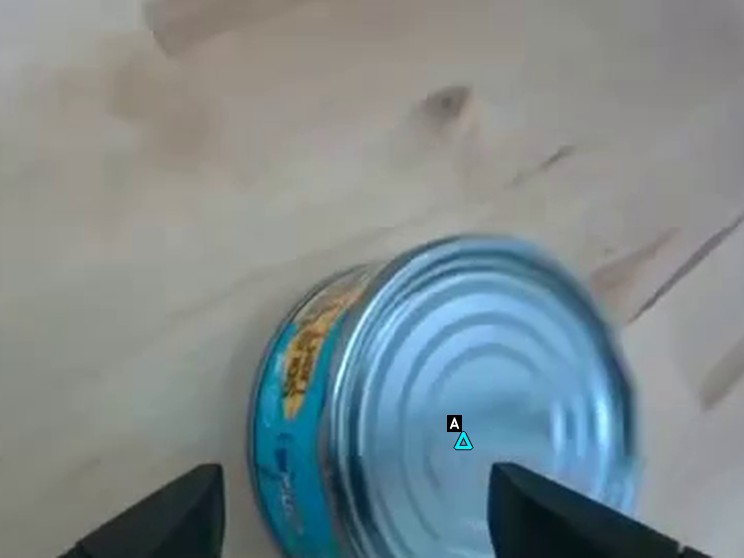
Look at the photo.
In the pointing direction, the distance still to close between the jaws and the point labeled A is 19 mm.
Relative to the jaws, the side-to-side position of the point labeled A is 21 mm to the right.
